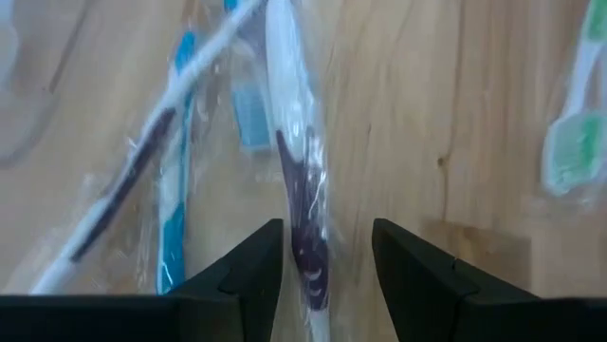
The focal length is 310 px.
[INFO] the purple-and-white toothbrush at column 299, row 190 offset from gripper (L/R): Left 1.3 cm.
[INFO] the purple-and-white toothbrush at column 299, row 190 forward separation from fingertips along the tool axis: 1.1 cm.
